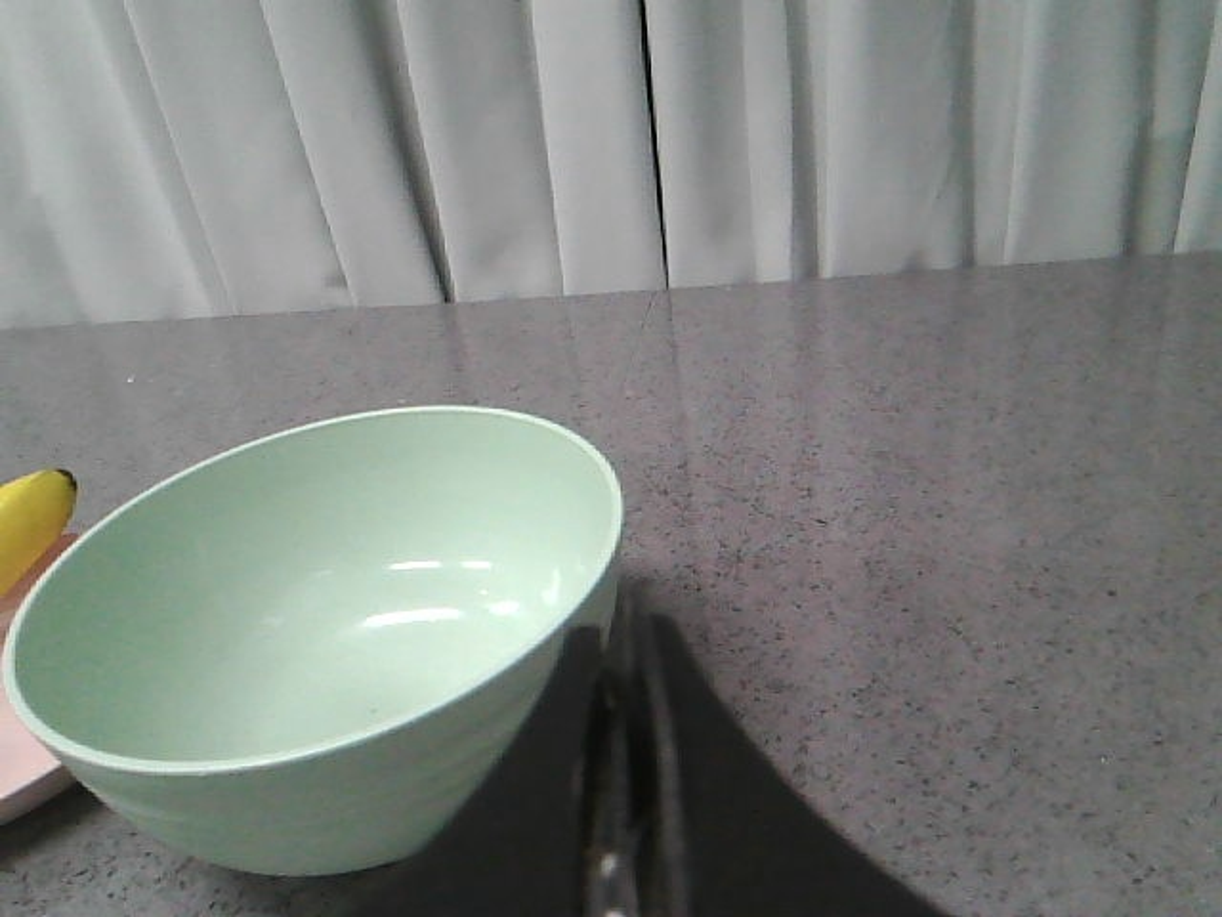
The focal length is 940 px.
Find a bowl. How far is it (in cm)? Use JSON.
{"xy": [289, 612], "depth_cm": 39.3}
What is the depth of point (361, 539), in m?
0.406
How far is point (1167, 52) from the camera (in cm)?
65.6
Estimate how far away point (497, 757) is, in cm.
26.6
